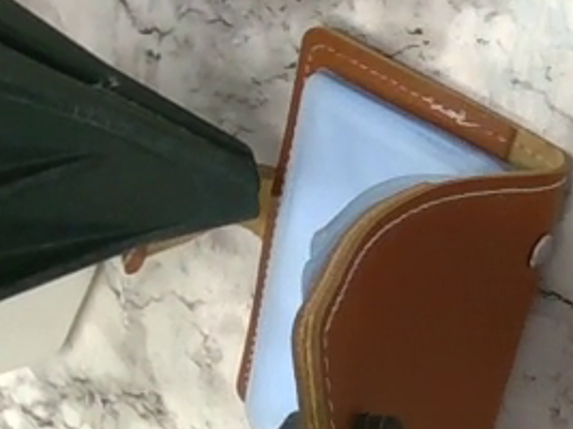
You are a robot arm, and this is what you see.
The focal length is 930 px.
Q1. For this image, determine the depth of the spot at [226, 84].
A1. It's about 9.8 in away.

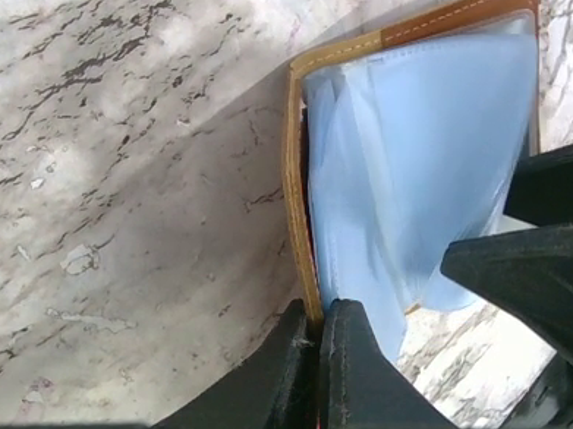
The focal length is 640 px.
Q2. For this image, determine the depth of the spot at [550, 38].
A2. It's about 10.2 in away.

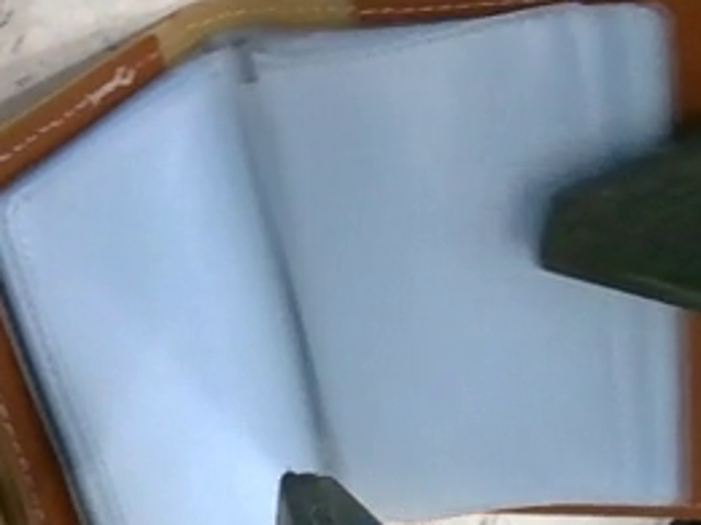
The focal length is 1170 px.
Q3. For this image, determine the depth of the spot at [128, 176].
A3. It's about 6.6 in away.

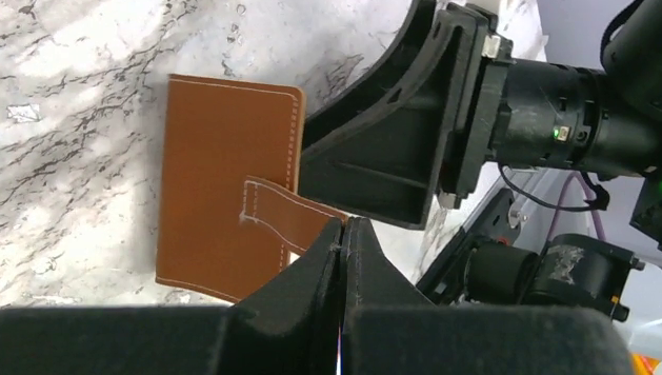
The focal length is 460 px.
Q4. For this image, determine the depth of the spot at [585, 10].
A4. It's about 19.9 in away.

